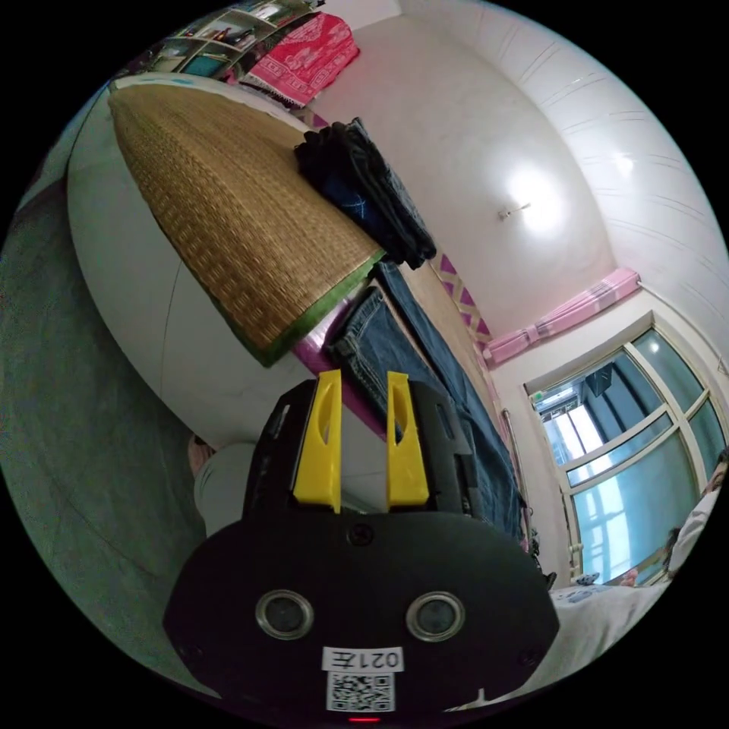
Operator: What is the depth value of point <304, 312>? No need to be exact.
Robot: 23 centimeters.
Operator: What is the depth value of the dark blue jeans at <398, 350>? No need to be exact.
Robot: 35 centimeters.
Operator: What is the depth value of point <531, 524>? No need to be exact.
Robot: 107 centimeters.
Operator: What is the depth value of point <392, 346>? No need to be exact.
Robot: 34 centimeters.
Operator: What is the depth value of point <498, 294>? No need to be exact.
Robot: 225 centimeters.
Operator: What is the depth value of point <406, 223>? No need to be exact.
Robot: 50 centimeters.
